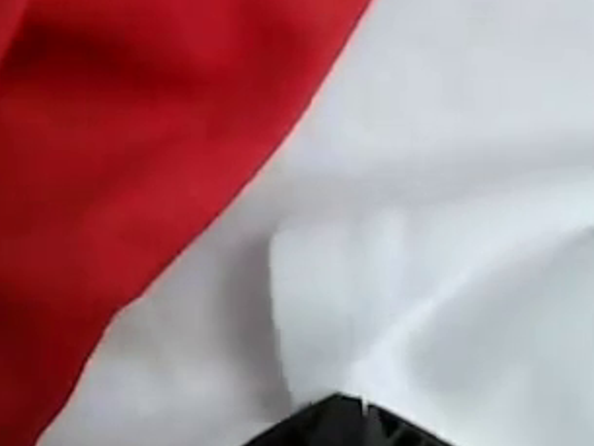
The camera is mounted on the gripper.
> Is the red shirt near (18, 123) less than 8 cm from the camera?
No
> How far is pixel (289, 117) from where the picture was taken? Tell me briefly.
Somewhere near 11.3 cm.
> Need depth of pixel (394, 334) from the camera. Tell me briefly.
Around 12.7 cm.
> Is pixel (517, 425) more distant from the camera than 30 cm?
No
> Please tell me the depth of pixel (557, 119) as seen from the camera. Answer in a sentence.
Its depth is about 11.6 cm.
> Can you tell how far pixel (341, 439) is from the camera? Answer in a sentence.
Its depth is about 12.1 cm.
